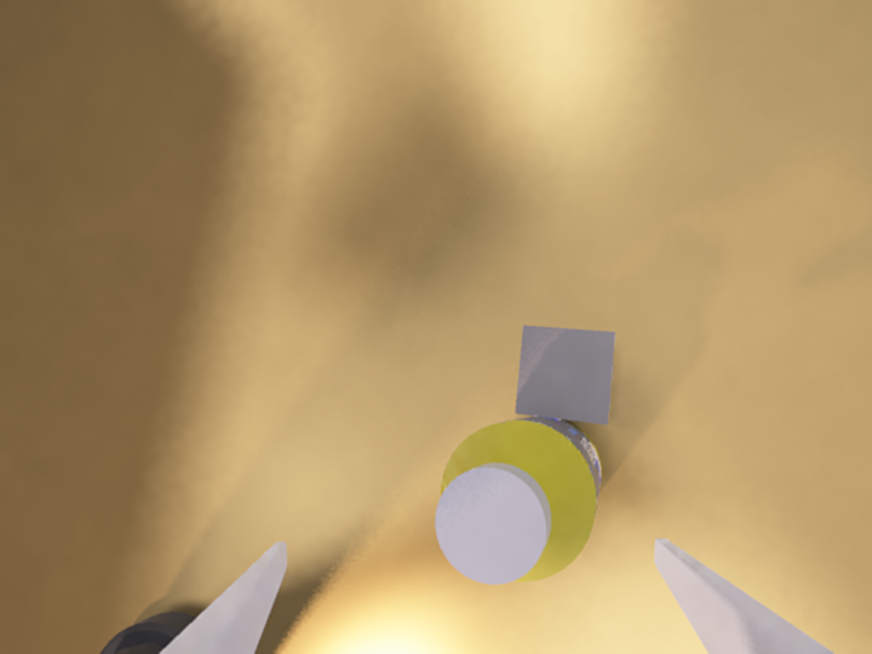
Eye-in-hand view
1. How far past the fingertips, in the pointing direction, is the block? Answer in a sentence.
The gripper's remaining advance to be level with the block is 103 mm.
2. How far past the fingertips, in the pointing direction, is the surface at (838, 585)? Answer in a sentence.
The gripper's remaining advance to be level with the surface at (838, 585) is 87 mm.
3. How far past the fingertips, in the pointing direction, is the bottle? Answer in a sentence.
The gripper's remaining advance to be level with the bottle is 6 mm.
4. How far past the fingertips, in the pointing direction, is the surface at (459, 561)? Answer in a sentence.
The gripper's remaining advance to be level with the surface at (459, 561) is 6 mm.
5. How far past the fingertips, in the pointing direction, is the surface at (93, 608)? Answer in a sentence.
The gripper's remaining advance to be level with the surface at (93, 608) is 190 mm.
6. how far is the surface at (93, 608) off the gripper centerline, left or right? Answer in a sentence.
The off-center distance of the surface at (93, 608) from the gripper centerline is 213 mm left.
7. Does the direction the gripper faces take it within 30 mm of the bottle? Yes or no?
yes
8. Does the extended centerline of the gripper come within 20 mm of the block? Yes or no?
no
